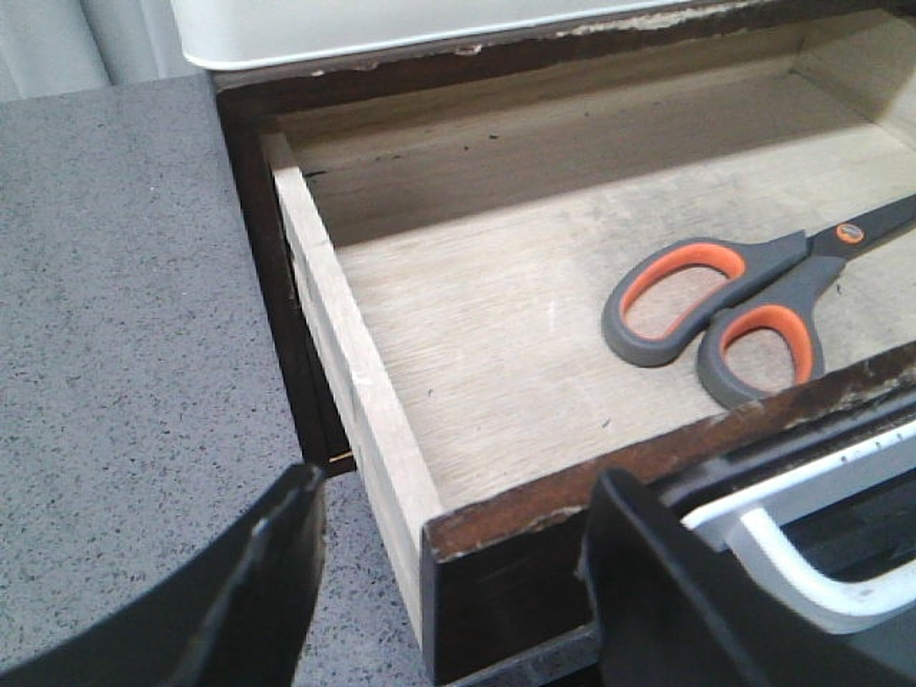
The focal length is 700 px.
how far left-right is the drawer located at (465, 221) relative to the hand
7mm right
Find: distance between gripper tips and the scissors.
Options: 107mm | 225mm
225mm
How far ahead of your fingertips is the drawer, counting only the way the gripper faces?
Options: 217mm | 123mm
217mm
